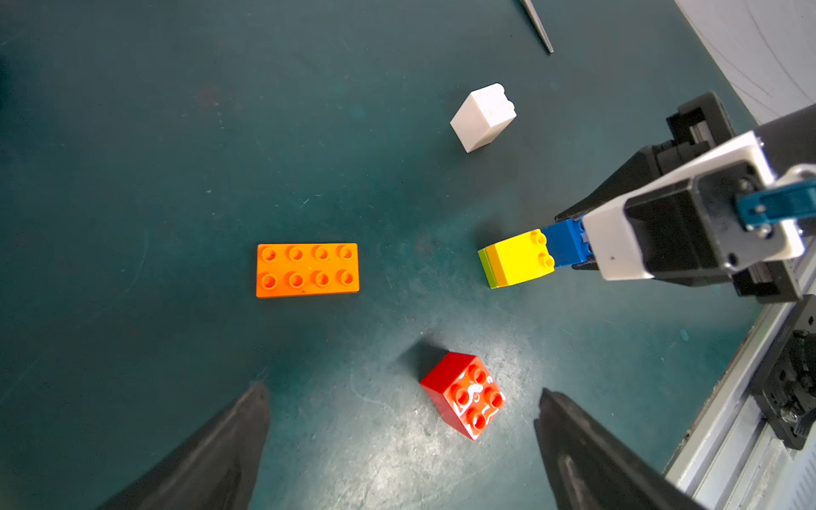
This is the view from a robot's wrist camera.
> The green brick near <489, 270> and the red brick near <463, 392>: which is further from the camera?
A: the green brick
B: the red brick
A
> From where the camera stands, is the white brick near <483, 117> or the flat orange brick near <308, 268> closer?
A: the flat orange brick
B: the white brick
A
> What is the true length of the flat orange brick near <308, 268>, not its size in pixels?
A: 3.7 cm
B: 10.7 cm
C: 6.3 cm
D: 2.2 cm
C
